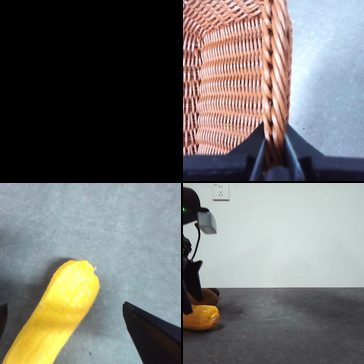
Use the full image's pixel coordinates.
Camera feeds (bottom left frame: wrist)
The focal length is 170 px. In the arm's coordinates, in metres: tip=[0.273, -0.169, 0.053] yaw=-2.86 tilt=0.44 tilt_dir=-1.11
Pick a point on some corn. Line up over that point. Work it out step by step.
Corn: at (59, 319)
Spot straight below the gripper: (65, 308)
Error right in the image ~ -0.004 m
Error up in the image ~ -0.008 m
Image right, in the arm's axes = (cos(yaw), sin(yaw)) = (cos(-2.86), sin(-2.86)) = (-0.961, -0.278)
Image up, in the arm's axes = (-sin(yaw), cos(yaw)) = (0.278, -0.961)
Move = error right * image right + error up * image up = -0.004 * (-0.961, -0.278) + (-0.008) * (0.278, -0.961) = (0.002, 0.009) m
Goal = tip + move = (0.273, -0.169) + (0.002, 0.009) = (0.275, -0.160) m
Length of the move = sqrt(0.002**2 + 0.009**2) = 0.009 m
Lined up before moving (within 0.02 m)? 0.009 < 0.02, so yes
